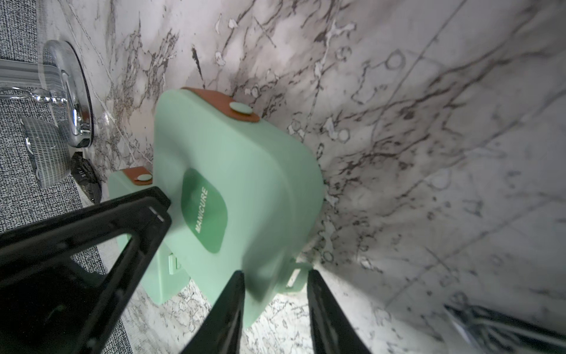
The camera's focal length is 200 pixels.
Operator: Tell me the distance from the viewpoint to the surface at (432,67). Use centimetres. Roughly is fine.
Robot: Its depth is about 6 centimetres.
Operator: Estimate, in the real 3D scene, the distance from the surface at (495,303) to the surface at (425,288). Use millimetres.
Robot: That's roughly 19 millimetres.
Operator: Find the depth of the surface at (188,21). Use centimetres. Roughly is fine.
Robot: Depth: 13 centimetres.
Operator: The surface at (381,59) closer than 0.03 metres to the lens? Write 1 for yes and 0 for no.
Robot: 0
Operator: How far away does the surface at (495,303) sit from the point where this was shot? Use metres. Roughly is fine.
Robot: Approximately 0.07 metres.
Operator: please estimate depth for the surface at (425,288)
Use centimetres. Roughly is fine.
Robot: Roughly 8 centimetres from the viewpoint.
